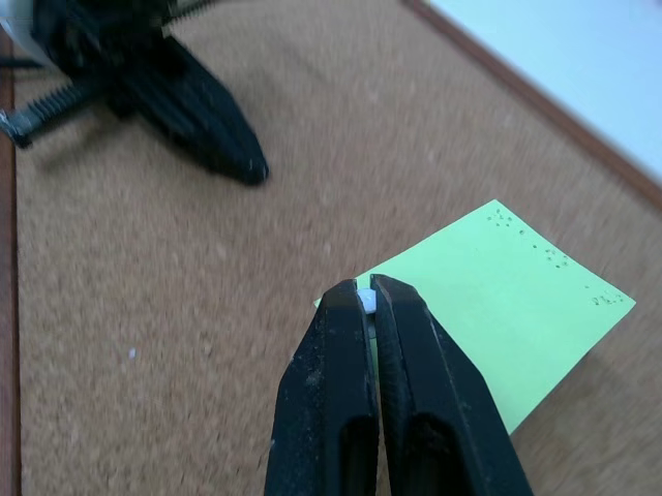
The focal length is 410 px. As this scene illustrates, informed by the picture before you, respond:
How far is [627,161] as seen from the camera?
0.207 meters

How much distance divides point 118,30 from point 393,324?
154 millimetres

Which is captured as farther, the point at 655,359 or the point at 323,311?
the point at 655,359

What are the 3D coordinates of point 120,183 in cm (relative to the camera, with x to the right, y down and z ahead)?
(-8.8, -2.8, 17.5)

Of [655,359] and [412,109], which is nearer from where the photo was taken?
[655,359]

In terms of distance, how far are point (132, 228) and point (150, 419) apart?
75 millimetres

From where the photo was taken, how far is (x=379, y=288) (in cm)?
9.2

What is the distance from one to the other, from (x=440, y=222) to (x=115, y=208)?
0.445 feet

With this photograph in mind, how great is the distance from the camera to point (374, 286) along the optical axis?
0.322ft

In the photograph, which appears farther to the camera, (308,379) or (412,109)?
(412,109)

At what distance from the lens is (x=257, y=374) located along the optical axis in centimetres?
13.0

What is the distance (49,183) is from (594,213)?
0.793 ft

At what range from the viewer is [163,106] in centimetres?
16.6

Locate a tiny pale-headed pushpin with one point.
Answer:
(366, 300)

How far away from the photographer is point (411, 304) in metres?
0.080

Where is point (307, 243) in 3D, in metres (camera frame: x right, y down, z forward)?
(-0.007, -0.002, 0.163)

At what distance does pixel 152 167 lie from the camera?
181 millimetres

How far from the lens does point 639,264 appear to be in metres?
0.169
